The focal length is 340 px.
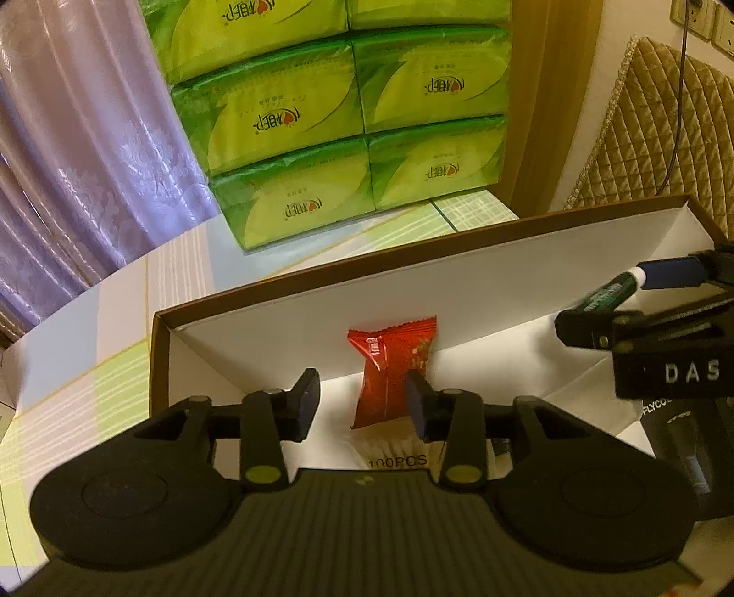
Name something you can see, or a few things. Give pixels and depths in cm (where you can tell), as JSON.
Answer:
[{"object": "black FLYCO box", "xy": [678, 436]}, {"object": "red candy packet", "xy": [390, 366], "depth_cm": 18.4}, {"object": "tube", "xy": [606, 295], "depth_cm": 16.2}]

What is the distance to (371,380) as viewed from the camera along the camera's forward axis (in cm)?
19.0

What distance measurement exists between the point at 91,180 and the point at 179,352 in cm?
115.5

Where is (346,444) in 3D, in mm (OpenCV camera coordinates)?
(-12, 97, 204)

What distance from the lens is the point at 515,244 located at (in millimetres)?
154

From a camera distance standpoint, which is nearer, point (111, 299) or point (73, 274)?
point (111, 299)

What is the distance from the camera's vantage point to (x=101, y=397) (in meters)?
0.23

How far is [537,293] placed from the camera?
20.4cm

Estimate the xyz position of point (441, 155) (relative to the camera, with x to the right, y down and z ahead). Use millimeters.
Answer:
(68, -122, 280)

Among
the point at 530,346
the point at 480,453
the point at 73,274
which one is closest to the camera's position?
the point at 480,453

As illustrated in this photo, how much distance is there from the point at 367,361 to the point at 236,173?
176mm

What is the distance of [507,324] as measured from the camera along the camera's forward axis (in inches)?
9.16

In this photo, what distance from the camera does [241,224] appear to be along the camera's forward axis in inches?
11.05

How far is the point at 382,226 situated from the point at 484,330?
13.8cm

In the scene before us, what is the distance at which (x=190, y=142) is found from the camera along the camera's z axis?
211 millimetres

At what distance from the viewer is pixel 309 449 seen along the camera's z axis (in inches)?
8.13

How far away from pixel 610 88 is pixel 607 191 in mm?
215

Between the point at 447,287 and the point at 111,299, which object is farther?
the point at 111,299
